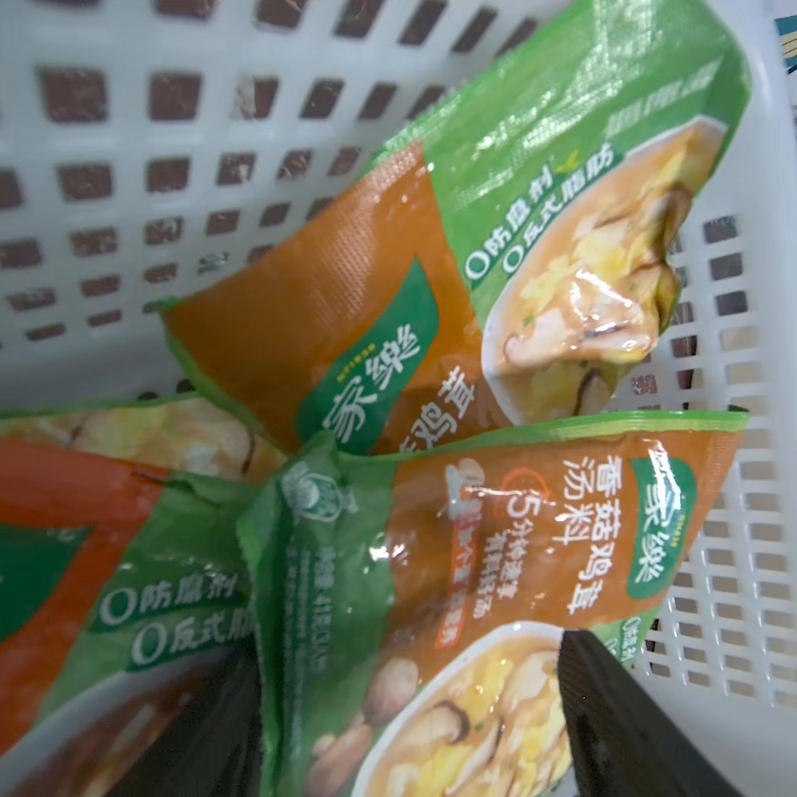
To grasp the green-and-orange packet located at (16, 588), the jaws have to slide left.
